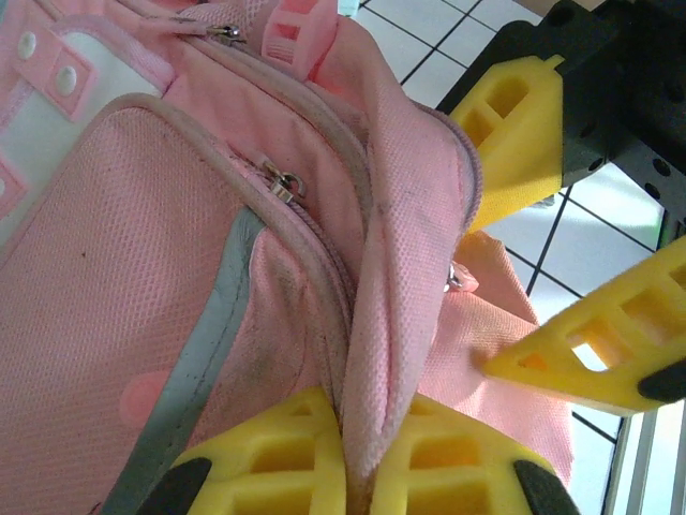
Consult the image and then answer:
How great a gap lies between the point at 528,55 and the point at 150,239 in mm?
112

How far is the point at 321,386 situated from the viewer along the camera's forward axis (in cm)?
8.3

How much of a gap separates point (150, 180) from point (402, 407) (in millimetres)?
90

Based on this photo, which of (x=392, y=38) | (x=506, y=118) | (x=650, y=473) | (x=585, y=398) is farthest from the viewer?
(x=392, y=38)

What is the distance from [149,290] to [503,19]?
602 millimetres

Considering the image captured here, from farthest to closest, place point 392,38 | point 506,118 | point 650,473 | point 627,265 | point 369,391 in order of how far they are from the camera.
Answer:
point 392,38 → point 627,265 → point 650,473 → point 506,118 → point 369,391

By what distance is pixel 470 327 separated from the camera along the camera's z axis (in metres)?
0.125

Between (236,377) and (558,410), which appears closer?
(236,377)

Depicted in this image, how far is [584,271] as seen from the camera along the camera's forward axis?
1.218 feet

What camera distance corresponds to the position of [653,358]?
0.284 feet

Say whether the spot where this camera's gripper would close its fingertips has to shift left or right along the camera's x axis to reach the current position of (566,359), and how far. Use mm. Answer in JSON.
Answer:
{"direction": "right", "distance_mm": 51}

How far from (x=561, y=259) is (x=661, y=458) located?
0.536 ft

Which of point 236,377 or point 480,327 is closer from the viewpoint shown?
point 236,377

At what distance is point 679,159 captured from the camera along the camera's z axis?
121 mm

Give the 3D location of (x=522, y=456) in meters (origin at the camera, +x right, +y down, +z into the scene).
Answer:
(0.028, 0.030, 0.065)

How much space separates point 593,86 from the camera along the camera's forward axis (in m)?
0.114

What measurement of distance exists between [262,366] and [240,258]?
25mm

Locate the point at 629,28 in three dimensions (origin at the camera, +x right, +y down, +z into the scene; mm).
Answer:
(73, -59, 106)

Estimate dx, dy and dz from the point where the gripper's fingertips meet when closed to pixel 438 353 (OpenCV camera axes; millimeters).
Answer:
(25, -9, 22)

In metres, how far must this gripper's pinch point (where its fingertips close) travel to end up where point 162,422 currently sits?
0.042

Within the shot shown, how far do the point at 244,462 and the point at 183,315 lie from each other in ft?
0.169

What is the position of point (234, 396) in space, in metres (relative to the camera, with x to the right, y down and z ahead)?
(-0.024, 0.030, 0.094)

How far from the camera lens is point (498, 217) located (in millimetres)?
145

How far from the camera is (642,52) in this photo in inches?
4.27

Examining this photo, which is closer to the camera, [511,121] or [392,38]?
[511,121]

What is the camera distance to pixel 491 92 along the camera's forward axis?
0.388ft

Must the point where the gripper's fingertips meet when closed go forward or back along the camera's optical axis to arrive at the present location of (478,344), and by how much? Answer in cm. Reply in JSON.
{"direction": "forward", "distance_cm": 3.0}
